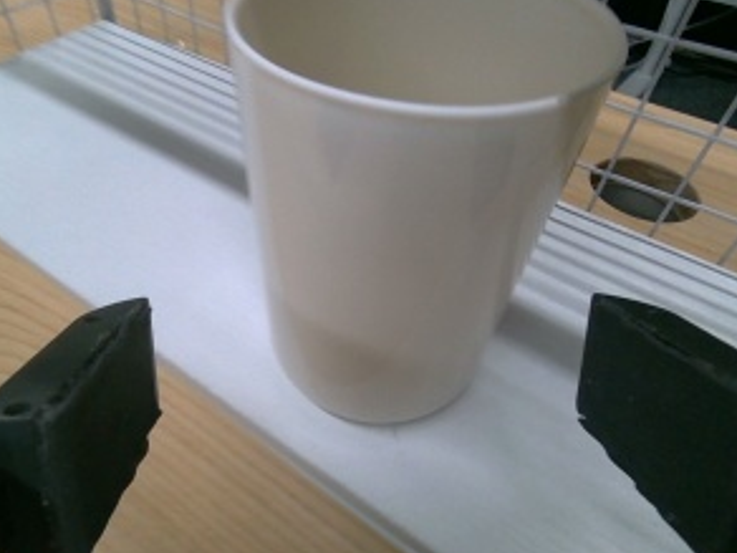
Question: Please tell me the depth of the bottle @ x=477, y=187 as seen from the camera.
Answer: I can't spot any bottle.

